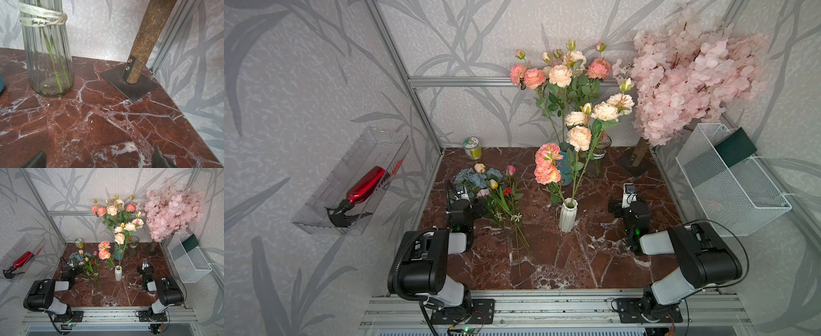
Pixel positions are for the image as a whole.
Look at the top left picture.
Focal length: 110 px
| lateral correction for the ribbon at x=42, y=22 | left by 8.6 cm |
| the ribbon at x=42, y=22 observed depth | 16.0 cm |
| the ribbon at x=42, y=22 above/below tool axis (wrist cam) | up by 10.8 cm |
